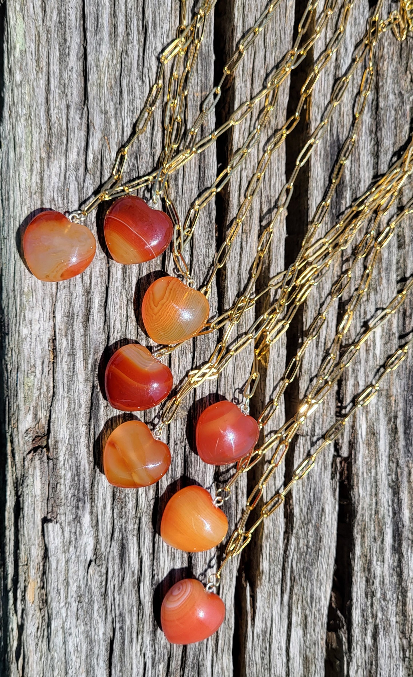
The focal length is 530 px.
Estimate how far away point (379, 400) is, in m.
0.175
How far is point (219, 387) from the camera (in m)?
0.169
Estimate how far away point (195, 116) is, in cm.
16.4
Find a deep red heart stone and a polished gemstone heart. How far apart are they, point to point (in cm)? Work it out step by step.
Deep red heart stone: pixel (136, 231), depth ~ 14.8 cm
Polished gemstone heart: pixel (57, 247), depth ~ 14.1 cm
Gap in the image plane ~ 2.1 cm
Depth gap = 14.8 - 14.1 = 0.7 cm
Straight-line distance = sqrt(gap in the image plane**2 + depth gap**2) = sqrt(2.1**2 + 0.7**2) = 2.2 cm
